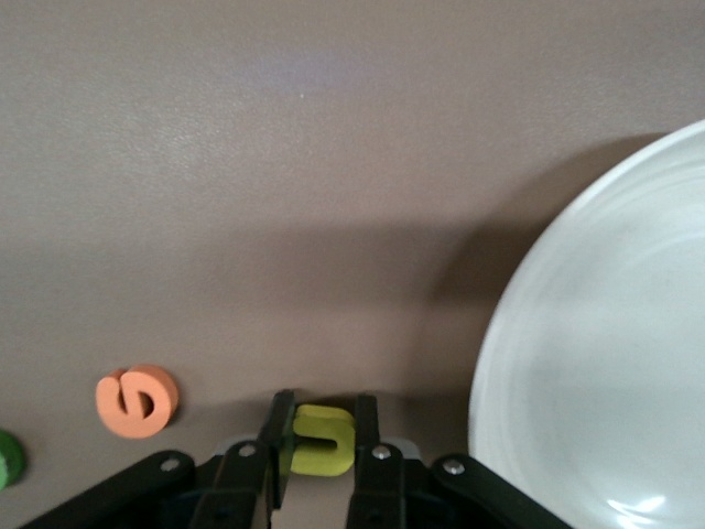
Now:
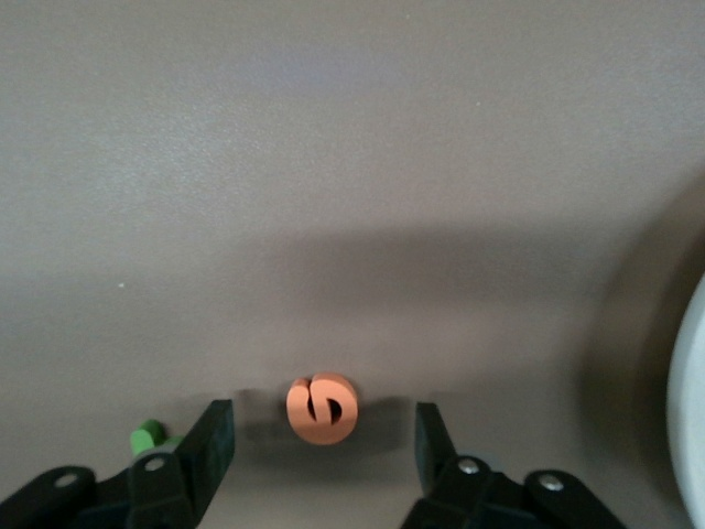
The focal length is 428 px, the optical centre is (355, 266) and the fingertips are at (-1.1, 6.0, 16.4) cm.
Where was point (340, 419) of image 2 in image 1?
[153, 413]
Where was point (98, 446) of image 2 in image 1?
out of view
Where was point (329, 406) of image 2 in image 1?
[141, 400]
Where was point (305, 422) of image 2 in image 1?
[116, 415]
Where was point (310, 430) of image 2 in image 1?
[121, 423]
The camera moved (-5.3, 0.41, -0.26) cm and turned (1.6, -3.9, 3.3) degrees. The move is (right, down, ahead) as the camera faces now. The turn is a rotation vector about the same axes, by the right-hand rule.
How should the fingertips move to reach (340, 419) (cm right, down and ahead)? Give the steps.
Match in image 1: (153, 413)
Lens distortion: small
Without the rotation = (153, 413) rotated by (-1.6, 3.9, -3.3) degrees = (195, 432)
Shift in x = 195 − 340 = -145 px
Pixels from centre = 195 − 355 = -160 px
Depth = (focal length × move right − pixels from centre × move ahead) / shift = (428 × (-5.3) − (-160) × (-0.26)) / (-145) = (-2268.4 − 41.6) / (-145) = -2310 / (-145) = 15.9 cm
Right of the camera = (x − centre x) × depth / focal length = (340 − 355) × 15.9 / 428 = -0.6 cm
Down from the camera = (y − centre y) × depth / focal length = (419 − 266) × 15.9 / 428 = 5.7 cm
From the fingertips = (right, down, depth) − fingertips = (-0.6, 5.7, 15.9) − (-1.1, 6.0, 16.4) = (0.5, -0.3, -0.5) cm
Between the fingers? yes
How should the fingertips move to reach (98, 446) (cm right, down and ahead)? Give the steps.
Match in image 1: out of view, so can't triangulate
Estimated depth ≈ 16.6 cm
Right of the camera ≈ -10.1 cm
Down from the camera ≈ 7.1 cm
From the fingertips = (right, down, depth) − fingertips = (-10.1, 7.1, 16.6) − (-1.1, 6.0, 16.4) = (-9.0, 1.1, 0.2) cm
Between the fingers? no
